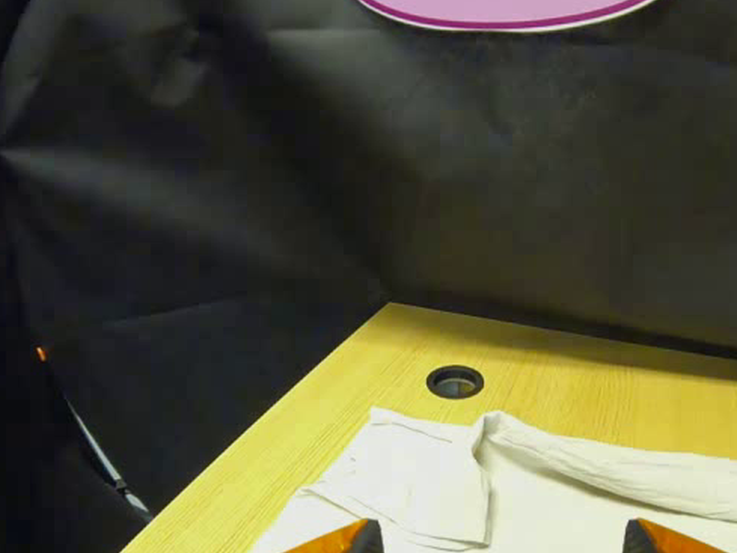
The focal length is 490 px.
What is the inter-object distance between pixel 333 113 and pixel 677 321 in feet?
0.56

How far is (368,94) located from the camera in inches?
6.69

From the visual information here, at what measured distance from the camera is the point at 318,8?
0.520 feet

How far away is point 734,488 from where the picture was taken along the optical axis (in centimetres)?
10.2

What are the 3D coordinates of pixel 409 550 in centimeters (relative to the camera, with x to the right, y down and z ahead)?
(0.6, 8.8, 11.7)

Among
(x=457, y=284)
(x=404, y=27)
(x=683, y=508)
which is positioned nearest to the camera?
(x=683, y=508)

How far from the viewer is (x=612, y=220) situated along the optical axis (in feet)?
0.51

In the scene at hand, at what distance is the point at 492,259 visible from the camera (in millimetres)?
193

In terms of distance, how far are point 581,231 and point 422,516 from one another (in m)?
0.12

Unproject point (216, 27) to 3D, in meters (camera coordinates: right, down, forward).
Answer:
(-0.077, -0.124, 0.183)

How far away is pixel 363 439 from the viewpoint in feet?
0.55

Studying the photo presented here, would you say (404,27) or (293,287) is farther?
(293,287)

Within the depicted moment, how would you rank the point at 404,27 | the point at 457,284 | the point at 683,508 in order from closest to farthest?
the point at 683,508 → the point at 404,27 → the point at 457,284

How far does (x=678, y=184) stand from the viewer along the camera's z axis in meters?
0.14

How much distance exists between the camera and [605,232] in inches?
6.31

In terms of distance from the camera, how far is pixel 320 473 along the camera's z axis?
154mm

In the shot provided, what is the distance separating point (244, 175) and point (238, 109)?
0.04 meters

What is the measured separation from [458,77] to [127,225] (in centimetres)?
17.4

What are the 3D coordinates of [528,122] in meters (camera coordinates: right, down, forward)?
(0.050, -0.060, 0.149)

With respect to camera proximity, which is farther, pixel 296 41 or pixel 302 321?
pixel 302 321

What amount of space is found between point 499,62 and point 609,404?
151mm

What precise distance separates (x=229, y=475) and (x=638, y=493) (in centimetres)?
13.8

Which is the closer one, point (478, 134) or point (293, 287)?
point (478, 134)
